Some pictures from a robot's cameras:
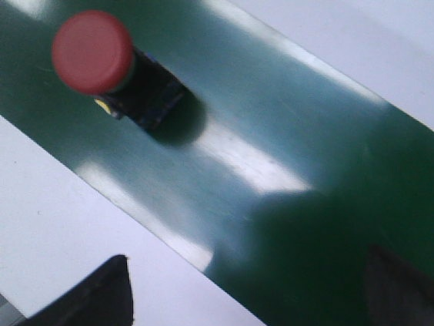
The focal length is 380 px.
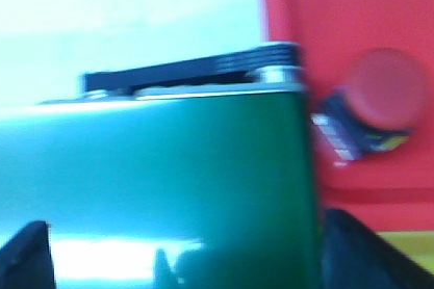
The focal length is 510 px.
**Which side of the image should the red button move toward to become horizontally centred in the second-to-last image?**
right

